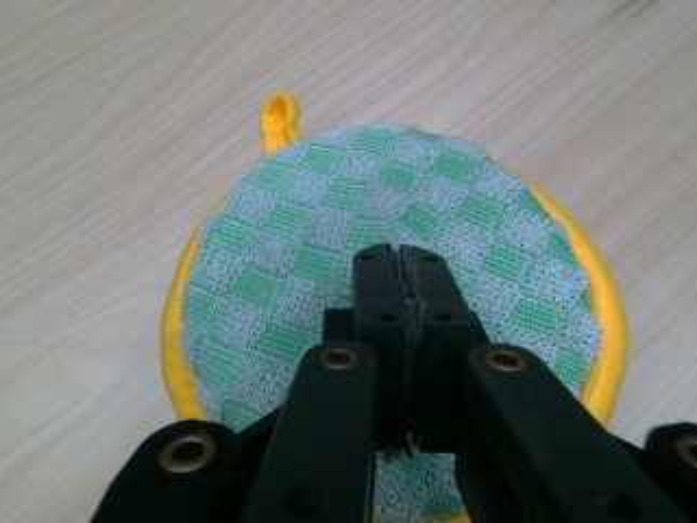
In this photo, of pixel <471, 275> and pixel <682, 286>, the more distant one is pixel <682, 286>.
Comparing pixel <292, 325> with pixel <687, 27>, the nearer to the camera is pixel <292, 325>.
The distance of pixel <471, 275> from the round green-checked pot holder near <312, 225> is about 5.1 cm.
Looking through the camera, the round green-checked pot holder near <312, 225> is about 14.9 cm away.
